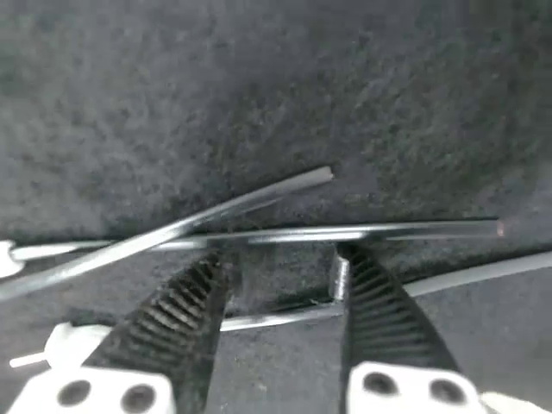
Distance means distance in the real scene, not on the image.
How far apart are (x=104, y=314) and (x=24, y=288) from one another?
27 mm

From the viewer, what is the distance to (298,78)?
89 millimetres

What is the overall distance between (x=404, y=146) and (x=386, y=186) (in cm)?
1.3

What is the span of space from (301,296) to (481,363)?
0.288 feet

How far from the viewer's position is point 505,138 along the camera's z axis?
0.329 feet

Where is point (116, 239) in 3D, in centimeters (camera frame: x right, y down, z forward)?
(-4.6, 1.1, 11.7)

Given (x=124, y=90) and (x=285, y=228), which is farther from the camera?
(x=285, y=228)

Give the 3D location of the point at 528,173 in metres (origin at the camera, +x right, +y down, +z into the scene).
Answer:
(0.070, -0.007, 0.107)

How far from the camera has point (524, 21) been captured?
8.4 cm

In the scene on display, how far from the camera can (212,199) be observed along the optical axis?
0.109 m

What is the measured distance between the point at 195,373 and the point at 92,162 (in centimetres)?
5.8

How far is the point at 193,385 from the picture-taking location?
0.282 ft

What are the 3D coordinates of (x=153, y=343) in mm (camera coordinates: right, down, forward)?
(-26, 32, 88)

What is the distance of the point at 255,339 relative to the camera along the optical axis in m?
0.149

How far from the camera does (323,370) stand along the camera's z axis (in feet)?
0.534

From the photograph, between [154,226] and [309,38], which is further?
[154,226]

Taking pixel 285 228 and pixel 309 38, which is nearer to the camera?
pixel 309 38

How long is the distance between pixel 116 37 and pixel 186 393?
76 mm

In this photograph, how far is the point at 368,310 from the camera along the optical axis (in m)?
0.097

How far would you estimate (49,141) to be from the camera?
0.319 ft

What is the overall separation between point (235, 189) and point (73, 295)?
0.070 meters
